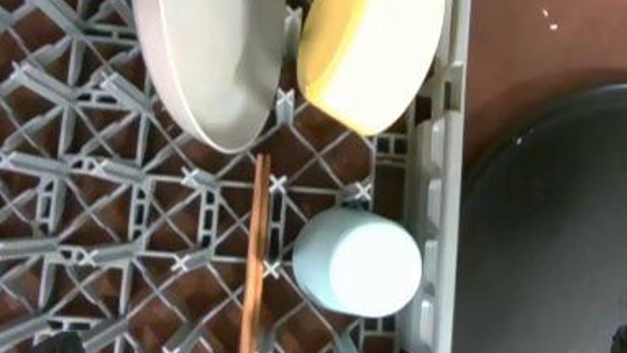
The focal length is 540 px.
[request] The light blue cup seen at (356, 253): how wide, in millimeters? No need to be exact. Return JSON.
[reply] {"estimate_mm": 60}
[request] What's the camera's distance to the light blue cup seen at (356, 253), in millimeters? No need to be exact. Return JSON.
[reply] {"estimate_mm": 313}
